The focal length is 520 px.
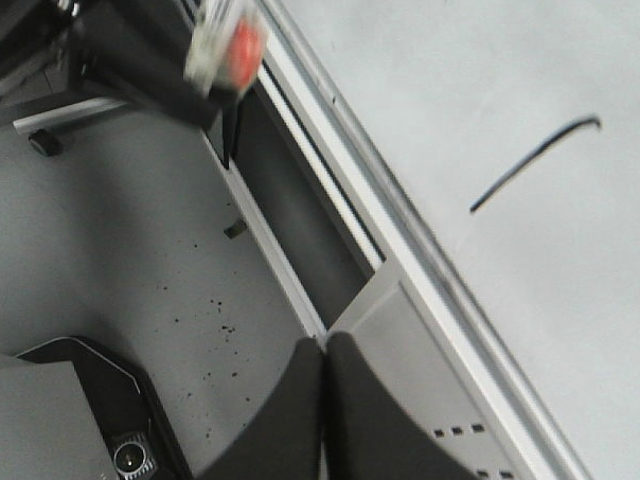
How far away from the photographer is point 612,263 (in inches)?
8.80

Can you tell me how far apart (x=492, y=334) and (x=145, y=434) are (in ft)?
2.495

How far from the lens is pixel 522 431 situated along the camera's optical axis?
35.1 centimetres

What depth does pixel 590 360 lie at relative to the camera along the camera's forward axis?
259 millimetres

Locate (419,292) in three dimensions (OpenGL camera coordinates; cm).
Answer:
(7.3, -3.9, -38.3)

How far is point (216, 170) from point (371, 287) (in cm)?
89.7

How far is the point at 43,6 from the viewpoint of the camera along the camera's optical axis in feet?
0.725

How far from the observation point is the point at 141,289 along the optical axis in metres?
1.132

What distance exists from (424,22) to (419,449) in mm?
248

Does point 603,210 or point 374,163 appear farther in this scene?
point 374,163

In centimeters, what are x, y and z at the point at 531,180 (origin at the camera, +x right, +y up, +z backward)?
(10.1, 2.8, -24.6)

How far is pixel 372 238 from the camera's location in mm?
443

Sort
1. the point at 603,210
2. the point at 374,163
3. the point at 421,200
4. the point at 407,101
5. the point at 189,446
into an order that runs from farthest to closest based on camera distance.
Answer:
the point at 189,446 > the point at 374,163 > the point at 421,200 > the point at 407,101 > the point at 603,210

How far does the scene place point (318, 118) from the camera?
16.91 inches

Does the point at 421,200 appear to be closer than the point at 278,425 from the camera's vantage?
No

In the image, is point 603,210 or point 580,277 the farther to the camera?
point 580,277

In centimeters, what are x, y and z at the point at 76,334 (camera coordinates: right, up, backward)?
(-49.0, -19.0, -106.6)

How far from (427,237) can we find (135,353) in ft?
2.901

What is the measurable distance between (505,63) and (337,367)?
0.622 feet

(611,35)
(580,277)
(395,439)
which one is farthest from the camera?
(580,277)

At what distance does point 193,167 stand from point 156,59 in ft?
3.484

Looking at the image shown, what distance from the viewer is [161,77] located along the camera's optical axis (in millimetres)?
245

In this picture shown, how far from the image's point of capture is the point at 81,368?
92.1 centimetres
